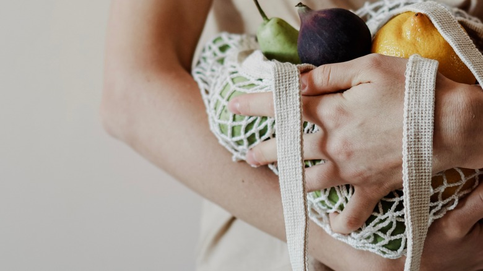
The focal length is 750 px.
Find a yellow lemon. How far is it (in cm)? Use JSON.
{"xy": [421, 44], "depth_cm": 52.4}
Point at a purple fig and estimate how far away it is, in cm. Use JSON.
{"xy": [331, 36], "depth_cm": 52.6}
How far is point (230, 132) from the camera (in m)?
0.579
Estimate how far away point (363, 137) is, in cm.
51.8
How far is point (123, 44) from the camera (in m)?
0.649
